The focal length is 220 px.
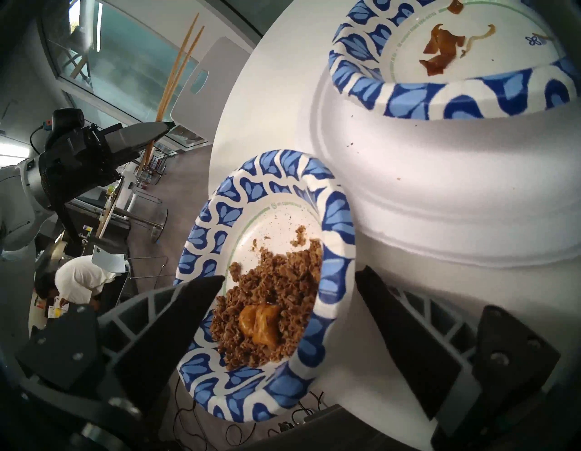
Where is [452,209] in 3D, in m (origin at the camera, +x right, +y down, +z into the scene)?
(0.073, -0.005, 0.090)

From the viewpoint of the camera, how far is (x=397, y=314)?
0.246ft

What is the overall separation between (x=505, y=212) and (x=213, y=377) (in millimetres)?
184

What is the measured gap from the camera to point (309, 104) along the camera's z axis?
0.616ft

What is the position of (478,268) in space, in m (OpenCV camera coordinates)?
(0.086, 0.022, 0.086)

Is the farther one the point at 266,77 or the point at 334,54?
the point at 266,77

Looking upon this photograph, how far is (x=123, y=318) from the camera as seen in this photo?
66 mm

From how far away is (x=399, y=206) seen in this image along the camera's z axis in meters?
0.103

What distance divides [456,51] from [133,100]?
11.774ft

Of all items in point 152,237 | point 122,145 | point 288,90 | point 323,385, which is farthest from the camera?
point 152,237

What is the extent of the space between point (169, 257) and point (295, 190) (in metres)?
2.872

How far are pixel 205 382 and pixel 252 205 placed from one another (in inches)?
5.64

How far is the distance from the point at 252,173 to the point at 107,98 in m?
4.206

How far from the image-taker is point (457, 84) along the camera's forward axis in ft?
0.210

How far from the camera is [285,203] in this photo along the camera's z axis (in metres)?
0.188

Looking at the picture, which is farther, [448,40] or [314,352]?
[448,40]

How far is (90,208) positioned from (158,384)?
6.772 metres

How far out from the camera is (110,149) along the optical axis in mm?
225

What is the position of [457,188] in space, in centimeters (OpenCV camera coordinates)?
(8.1, -1.5, 9.6)

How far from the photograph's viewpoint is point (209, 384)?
5.02 inches

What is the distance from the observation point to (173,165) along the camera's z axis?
13.677ft

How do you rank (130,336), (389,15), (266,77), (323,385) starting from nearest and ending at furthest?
(130,336) < (323,385) < (389,15) < (266,77)

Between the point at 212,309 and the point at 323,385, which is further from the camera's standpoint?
the point at 212,309
